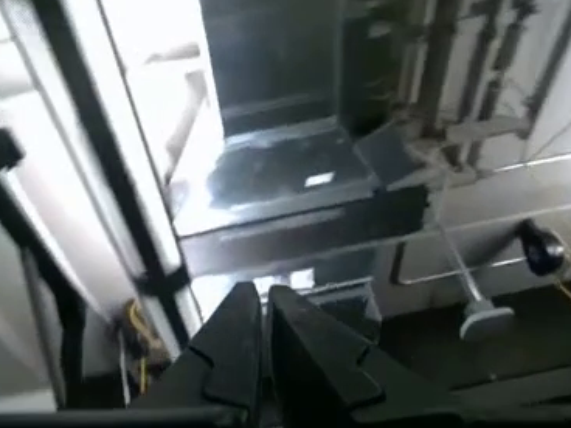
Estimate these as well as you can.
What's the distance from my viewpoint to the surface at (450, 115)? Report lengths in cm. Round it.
243 centimeters
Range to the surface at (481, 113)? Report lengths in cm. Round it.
248 centimeters
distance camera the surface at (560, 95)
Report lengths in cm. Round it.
261 centimeters
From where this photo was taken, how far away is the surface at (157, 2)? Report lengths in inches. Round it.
62 inches
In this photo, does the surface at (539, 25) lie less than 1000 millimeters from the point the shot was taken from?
no
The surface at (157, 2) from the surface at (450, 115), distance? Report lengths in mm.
1465 millimeters
